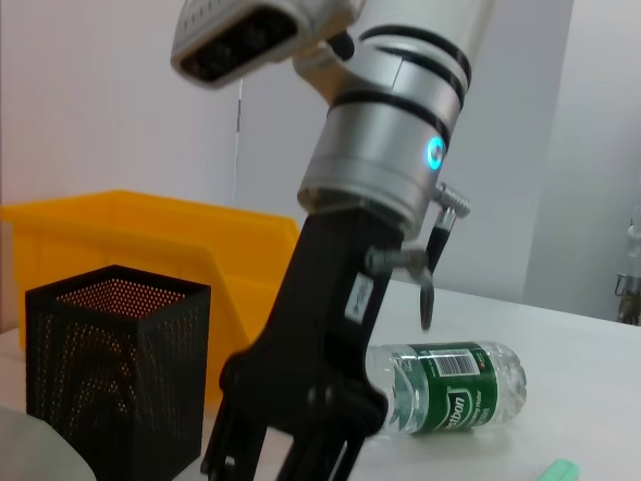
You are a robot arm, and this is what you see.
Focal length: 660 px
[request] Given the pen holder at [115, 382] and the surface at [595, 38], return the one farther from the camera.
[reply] the surface at [595, 38]
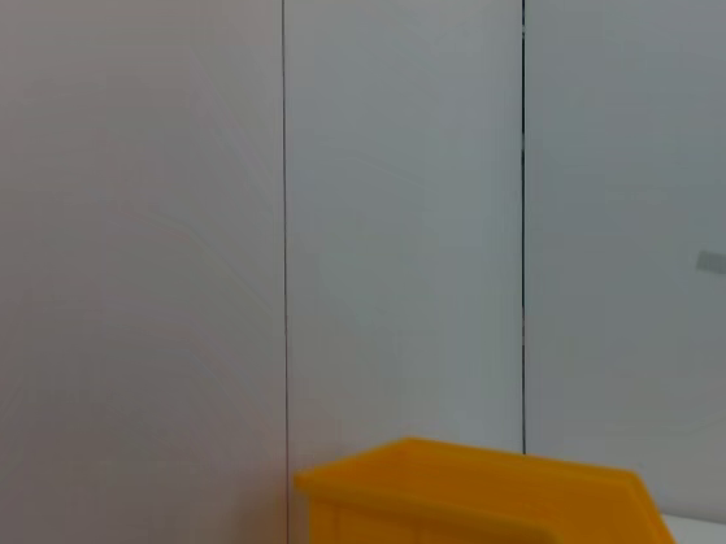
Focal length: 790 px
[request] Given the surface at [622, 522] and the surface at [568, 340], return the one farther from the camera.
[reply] the surface at [568, 340]
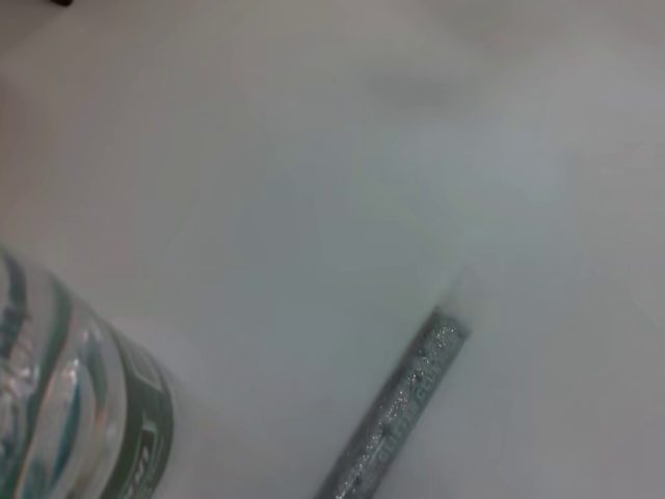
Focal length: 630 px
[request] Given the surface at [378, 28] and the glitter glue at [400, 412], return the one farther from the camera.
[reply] the surface at [378, 28]
